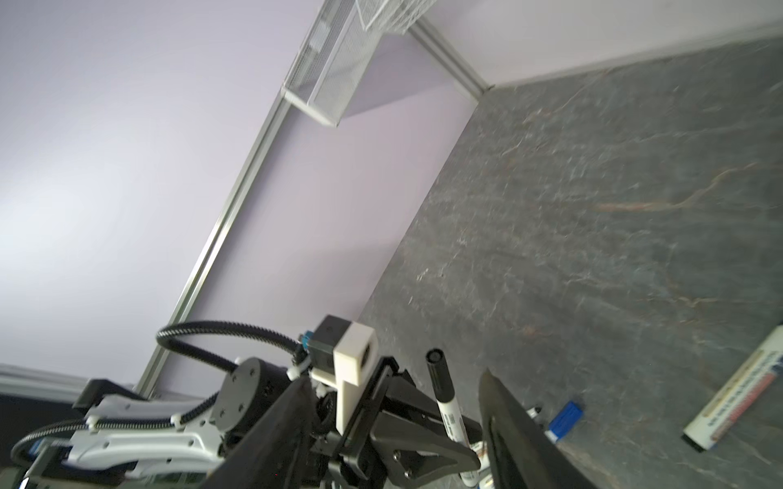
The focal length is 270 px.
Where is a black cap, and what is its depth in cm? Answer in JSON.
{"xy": [436, 359], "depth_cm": 18.0}
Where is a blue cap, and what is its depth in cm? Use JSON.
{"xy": [564, 421], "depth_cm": 27.1}
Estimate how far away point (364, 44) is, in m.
0.464
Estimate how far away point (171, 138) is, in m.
0.539
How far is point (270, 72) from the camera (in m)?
0.558
